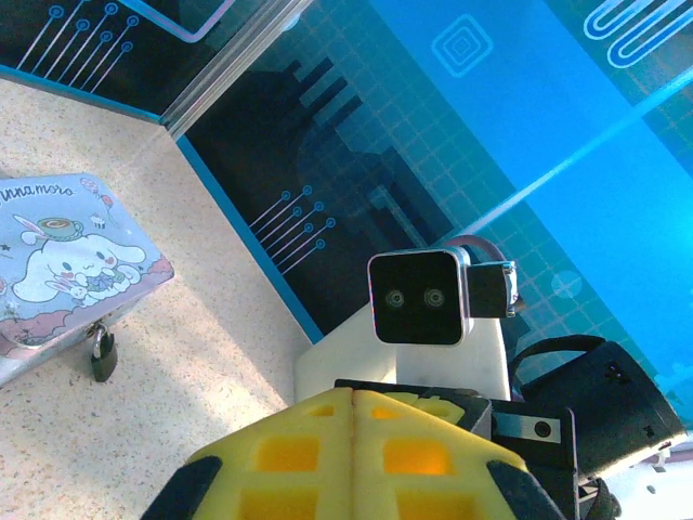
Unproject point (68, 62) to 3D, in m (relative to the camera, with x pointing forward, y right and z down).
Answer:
(0.587, -0.391, -0.278)

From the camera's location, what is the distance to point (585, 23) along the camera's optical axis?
608mm

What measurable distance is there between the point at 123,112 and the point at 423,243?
545 mm

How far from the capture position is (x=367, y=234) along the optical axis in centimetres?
73.4

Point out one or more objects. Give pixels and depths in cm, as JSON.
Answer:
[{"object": "padlock", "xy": [103, 355], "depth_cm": 35.4}, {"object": "cartoon tin", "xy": [65, 271], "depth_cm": 31.4}]

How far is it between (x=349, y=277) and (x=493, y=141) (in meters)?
0.327

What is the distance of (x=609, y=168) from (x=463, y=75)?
0.853 feet

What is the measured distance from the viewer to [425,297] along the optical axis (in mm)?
182

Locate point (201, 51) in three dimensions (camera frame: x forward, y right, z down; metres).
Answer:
(0.728, -0.251, -0.362)

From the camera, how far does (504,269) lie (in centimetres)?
17.8

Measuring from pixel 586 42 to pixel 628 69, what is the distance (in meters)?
0.071

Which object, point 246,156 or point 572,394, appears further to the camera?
point 246,156

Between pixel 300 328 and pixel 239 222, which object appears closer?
pixel 300 328

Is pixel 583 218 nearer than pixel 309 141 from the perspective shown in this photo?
Yes

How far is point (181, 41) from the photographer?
0.682m

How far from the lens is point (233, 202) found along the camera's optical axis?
0.811 m

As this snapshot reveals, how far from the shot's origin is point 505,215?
664 millimetres

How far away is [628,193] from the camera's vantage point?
0.611m
